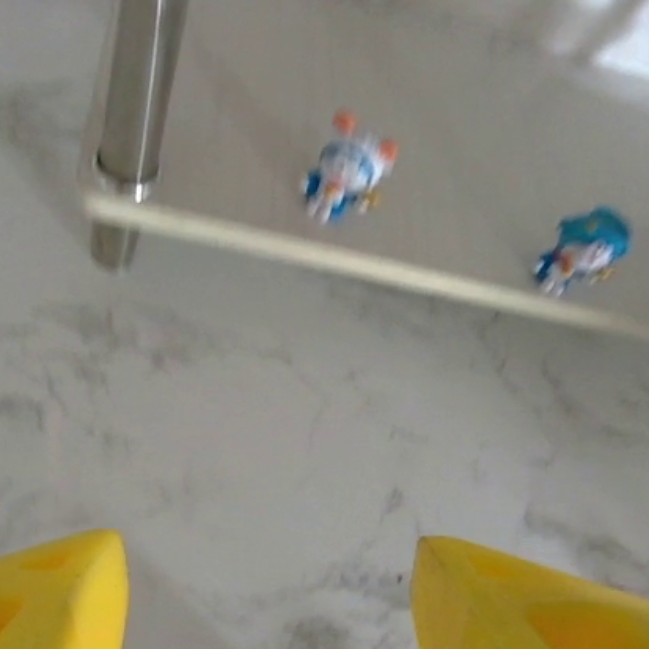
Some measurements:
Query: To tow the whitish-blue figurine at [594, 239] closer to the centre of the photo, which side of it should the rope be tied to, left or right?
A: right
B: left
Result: B: left
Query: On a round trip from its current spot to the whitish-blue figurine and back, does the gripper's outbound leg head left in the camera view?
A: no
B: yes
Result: A: no
